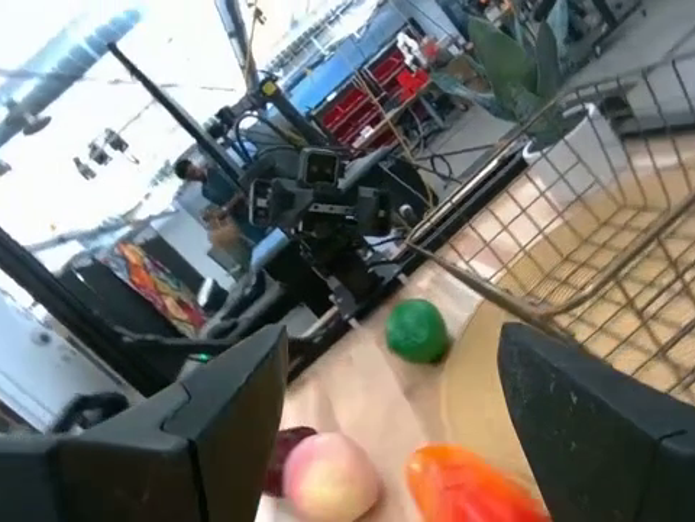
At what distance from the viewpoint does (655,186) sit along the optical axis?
0.448 meters

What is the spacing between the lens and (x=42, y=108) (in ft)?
12.761

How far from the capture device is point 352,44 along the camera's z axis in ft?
14.530

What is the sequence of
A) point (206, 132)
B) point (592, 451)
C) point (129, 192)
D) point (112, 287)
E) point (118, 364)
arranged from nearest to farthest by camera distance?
point (592, 451) < point (118, 364) < point (206, 132) < point (112, 287) < point (129, 192)

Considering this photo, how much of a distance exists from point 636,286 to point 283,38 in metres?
4.543

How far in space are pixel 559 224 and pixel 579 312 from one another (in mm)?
172

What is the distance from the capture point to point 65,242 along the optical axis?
4046mm

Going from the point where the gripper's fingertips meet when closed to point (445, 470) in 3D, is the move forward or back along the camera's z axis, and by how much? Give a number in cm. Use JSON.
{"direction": "forward", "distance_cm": 16.5}

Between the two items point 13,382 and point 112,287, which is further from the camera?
point 13,382

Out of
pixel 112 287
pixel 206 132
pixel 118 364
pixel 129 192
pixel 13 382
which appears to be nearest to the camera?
pixel 118 364

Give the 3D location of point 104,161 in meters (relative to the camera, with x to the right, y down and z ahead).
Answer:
(-2.123, -0.867, 4.089)

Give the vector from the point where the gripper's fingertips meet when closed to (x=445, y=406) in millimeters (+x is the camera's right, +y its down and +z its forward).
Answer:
(74, 107, 297)

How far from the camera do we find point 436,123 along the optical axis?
4.678 metres

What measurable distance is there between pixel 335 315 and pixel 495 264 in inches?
12.66

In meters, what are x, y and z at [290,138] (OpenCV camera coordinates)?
(-0.196, -0.416, 1.601)

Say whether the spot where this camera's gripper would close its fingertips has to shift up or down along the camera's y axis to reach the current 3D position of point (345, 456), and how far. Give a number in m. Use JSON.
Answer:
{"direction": "down", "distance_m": 0.142}

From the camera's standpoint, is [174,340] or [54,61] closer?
[174,340]

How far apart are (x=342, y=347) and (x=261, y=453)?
23.28 inches

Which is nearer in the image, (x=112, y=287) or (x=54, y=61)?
(x=112, y=287)

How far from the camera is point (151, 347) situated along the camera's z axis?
0.774 metres

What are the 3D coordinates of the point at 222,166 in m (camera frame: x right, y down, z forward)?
(-0.294, -0.222, 1.099)

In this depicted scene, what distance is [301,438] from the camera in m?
0.474

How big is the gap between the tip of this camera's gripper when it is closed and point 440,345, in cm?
38.8

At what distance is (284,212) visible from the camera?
56.4 cm

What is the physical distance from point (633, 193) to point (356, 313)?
40.9 centimetres

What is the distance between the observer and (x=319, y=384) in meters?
0.629

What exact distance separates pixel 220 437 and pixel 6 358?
14.279ft
